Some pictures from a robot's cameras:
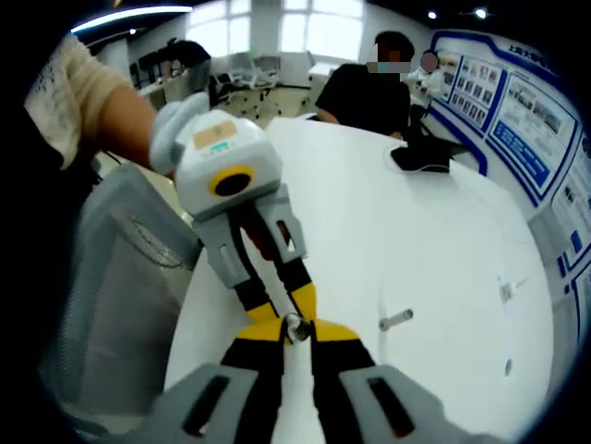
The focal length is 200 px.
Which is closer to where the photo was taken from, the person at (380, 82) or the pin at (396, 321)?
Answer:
The pin.
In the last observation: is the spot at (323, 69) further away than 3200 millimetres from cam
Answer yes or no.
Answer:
No.
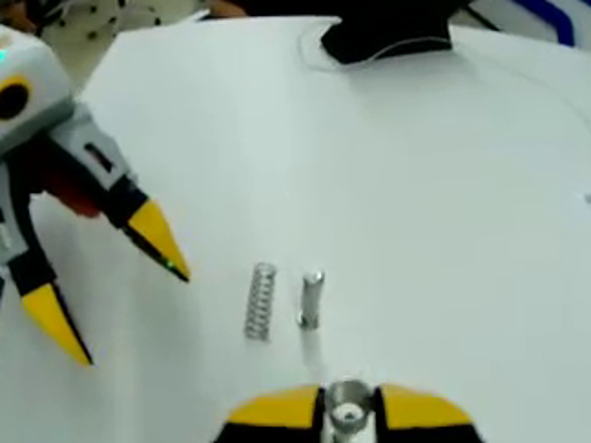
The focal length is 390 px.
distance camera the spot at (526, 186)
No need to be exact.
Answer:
349 millimetres.
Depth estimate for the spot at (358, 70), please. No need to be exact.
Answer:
490 millimetres.
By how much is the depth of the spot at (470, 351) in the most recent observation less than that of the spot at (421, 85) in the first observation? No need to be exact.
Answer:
1122 millimetres.
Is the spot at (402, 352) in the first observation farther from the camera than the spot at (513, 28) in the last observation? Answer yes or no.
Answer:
No.
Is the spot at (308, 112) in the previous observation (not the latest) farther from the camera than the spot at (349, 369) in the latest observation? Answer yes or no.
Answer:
Yes.
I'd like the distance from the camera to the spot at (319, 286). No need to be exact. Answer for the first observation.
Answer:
238 millimetres.
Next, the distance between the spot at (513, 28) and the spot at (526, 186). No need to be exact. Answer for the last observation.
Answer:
3001 millimetres.
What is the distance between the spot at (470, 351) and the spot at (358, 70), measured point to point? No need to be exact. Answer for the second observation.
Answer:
392 millimetres.
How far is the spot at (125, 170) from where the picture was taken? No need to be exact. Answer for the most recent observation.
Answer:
213 millimetres.
